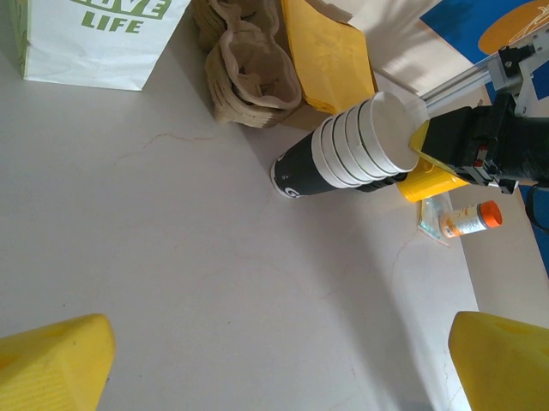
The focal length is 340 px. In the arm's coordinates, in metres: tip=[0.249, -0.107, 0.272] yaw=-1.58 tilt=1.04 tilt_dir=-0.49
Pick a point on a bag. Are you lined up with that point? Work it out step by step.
Bag: at (96, 43)
Where the gripper would land if it went straight down: (89, 347)
Offset right in the picture ≈ -0.057 m (measured in the arm's xy plane; from this camera angle, the point appears right of the landing spot)
Offset up in the picture ≈ 0.237 m
Picture right, in the arm's axes = (cos(yaw), sin(yaw)) = (cos(-1.58), sin(-1.58)) = (-0.009, -1.000)
Picture up, in the arm's axes = (-sin(yaw), cos(yaw)) = (1.000, -0.009)
Move = offset right × picture right + offset up × picture up = -0.057 × (-0.009, -1.000) + 0.237 × (1.000, -0.009) = (0.238, 0.055) m
Target = tip + move = (0.249, -0.107) + (0.238, 0.055) = (0.487, -0.052) m
Distance to move = √(0.238² + 0.055²) = 0.244 m
Lined up (within 0.02 m)? 0.244 ≥ 0.02, so no
